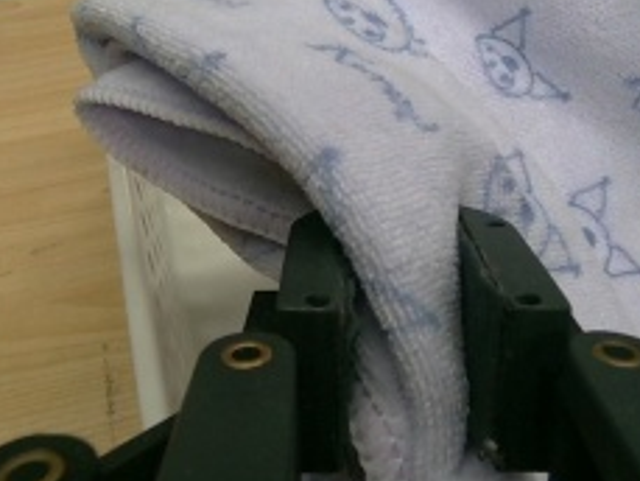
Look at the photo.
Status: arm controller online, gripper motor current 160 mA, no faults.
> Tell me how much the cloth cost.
I can't tell what the cloth cost from a photo.
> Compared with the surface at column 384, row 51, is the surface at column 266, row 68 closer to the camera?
yep
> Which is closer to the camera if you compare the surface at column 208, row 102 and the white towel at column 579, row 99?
I'd say the surface at column 208, row 102.
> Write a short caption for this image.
Gripper holding a patterned cloth
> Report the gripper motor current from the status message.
160 mA
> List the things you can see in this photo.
A pale cloth with blue drawings, a white plastic basket, a wooden surface and the dark jaws of a gripper are in view.
